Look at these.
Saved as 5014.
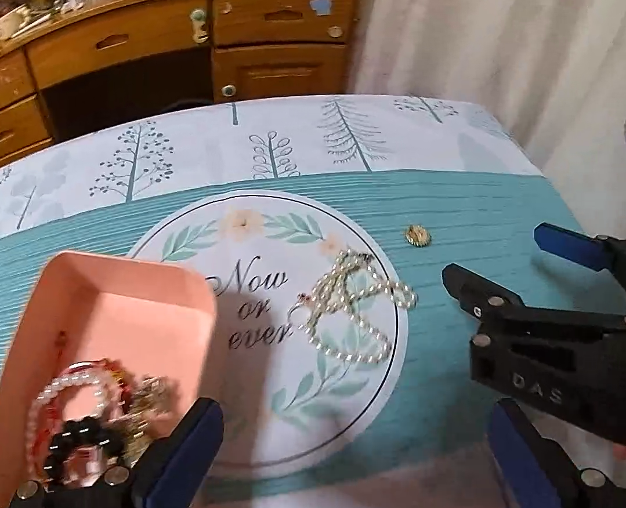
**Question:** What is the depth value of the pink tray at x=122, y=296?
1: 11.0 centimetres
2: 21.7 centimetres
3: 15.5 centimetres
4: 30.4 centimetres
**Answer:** 2

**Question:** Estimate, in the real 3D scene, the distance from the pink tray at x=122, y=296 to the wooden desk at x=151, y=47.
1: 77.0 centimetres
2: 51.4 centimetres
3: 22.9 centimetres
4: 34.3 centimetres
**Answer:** 1

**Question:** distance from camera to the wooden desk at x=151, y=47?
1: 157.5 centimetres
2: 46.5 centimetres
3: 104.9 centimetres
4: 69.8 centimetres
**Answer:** 4

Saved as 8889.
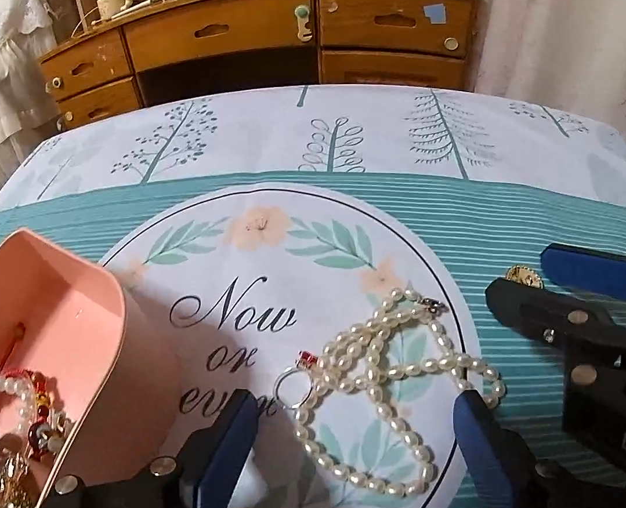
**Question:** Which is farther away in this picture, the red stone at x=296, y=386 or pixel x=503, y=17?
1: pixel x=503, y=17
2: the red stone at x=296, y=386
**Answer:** 1

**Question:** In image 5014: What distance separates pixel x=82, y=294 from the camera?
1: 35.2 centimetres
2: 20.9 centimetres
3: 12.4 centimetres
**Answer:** 2

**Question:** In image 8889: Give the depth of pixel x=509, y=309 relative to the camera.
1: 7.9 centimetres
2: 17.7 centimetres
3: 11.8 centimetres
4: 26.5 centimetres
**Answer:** 3

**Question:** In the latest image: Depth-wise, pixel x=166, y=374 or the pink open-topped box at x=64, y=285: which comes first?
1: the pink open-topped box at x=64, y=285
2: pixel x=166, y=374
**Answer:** 2

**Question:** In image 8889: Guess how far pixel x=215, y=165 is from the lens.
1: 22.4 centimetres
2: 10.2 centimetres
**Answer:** 1

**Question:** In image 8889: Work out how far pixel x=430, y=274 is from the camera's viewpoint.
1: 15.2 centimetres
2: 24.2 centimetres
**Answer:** 1

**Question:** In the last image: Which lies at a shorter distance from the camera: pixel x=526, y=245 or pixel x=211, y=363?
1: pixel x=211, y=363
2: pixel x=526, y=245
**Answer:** 1

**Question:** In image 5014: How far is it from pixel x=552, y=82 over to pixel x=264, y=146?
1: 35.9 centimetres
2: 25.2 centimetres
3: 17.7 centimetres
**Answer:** 1

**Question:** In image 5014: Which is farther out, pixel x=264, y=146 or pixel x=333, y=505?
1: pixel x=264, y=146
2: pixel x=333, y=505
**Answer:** 1

